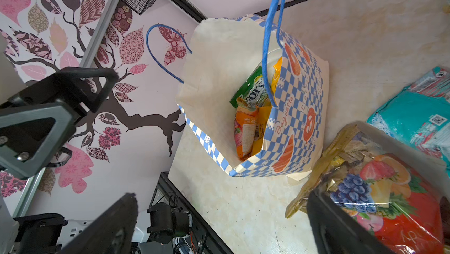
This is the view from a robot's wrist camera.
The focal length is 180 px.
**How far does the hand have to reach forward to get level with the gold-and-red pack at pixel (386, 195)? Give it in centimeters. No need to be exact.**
about 10 cm

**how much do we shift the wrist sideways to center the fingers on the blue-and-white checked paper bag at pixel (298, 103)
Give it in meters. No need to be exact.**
0.11 m right

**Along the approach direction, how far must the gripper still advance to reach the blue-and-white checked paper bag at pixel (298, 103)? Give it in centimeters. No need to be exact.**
about 17 cm

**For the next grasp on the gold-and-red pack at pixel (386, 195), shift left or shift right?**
right

